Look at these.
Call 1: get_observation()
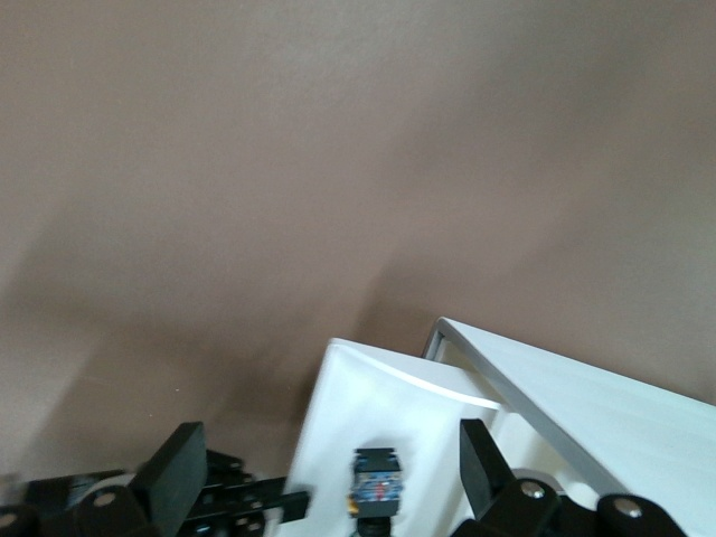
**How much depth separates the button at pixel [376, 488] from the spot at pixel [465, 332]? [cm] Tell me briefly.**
Around 5.8cm deeper.

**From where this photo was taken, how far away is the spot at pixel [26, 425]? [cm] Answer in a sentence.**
The depth is 38.4cm.

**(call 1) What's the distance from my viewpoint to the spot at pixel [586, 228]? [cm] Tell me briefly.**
About 40.9cm.

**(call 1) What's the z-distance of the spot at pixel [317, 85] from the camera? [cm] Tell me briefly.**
About 35.7cm from the camera.

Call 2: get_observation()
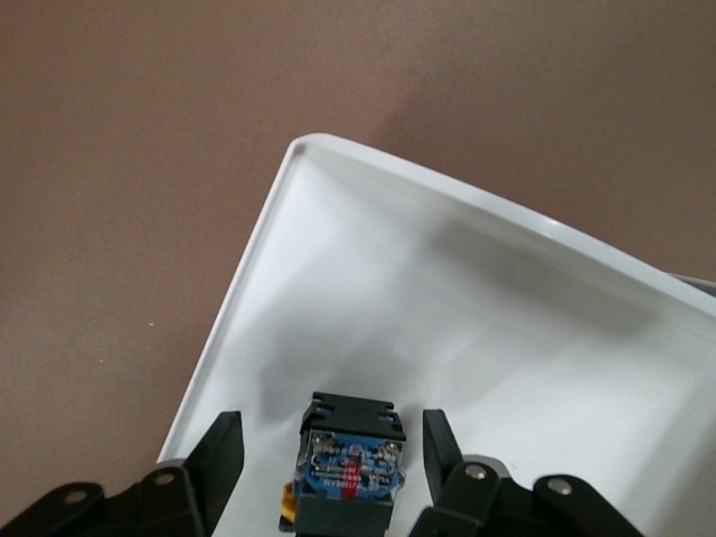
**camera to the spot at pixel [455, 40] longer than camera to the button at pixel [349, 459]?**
Yes.

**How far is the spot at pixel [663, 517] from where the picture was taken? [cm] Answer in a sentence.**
Its depth is about 19.0cm.

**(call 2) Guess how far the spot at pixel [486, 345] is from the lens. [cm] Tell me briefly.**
Roughly 19.1cm from the viewpoint.

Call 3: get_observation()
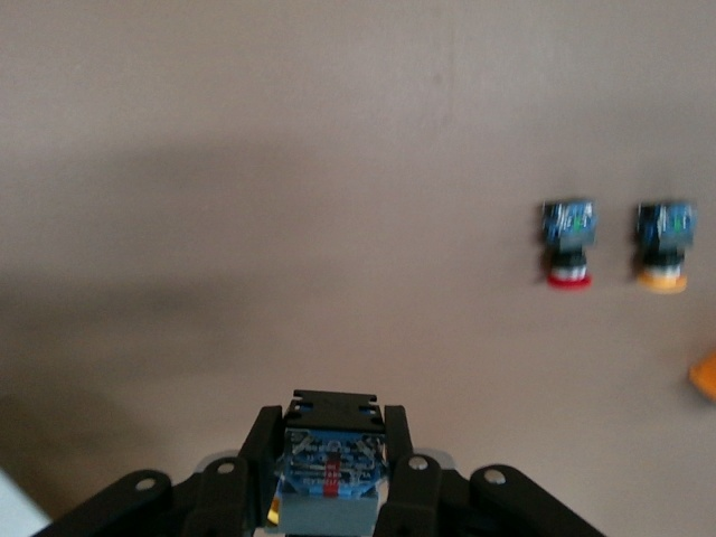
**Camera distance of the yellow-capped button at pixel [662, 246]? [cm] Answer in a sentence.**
The camera is 38.0cm from the yellow-capped button at pixel [662, 246].

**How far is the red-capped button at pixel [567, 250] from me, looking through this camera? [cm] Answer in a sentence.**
I'd estimate 38.0cm.

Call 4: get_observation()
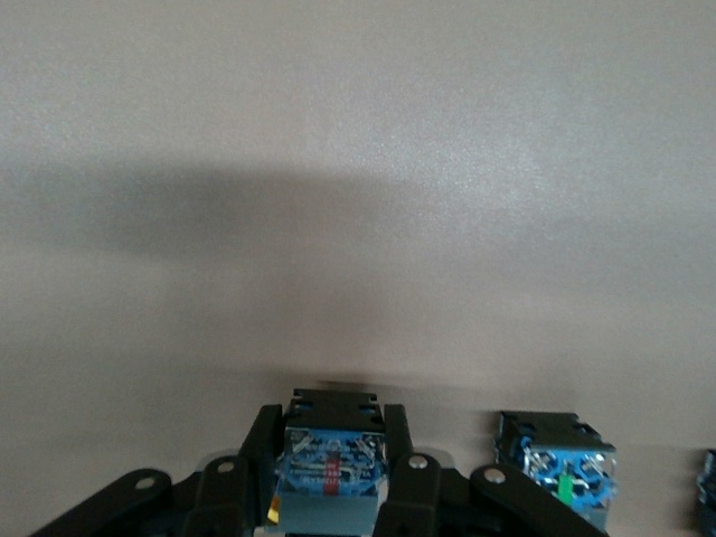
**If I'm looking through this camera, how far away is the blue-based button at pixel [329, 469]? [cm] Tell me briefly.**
Somewhere near 14.0cm.

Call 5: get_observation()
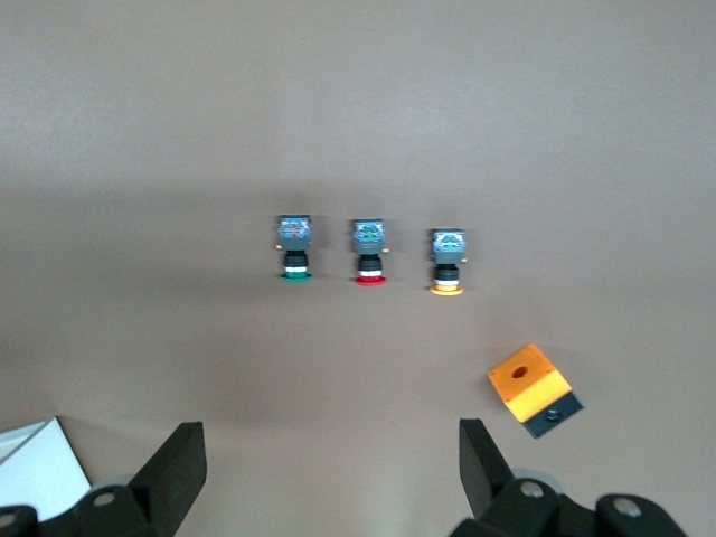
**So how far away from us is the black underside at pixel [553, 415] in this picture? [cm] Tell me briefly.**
50.8cm, roughly.

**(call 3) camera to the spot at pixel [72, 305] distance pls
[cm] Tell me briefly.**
About 36.3cm.

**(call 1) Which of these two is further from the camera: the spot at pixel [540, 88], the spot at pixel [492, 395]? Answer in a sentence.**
The more distant is the spot at pixel [540, 88].

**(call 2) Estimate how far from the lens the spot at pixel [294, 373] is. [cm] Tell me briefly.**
18.4cm or so.

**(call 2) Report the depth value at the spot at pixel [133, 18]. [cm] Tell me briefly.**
Roughly 20.7cm.

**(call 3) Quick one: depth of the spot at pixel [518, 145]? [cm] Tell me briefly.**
About 36.0cm from the camera.

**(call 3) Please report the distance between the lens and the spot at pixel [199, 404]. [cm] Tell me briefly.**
Around 40.8cm.

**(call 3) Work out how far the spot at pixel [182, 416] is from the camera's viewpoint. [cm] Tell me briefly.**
Roughly 41.1cm.

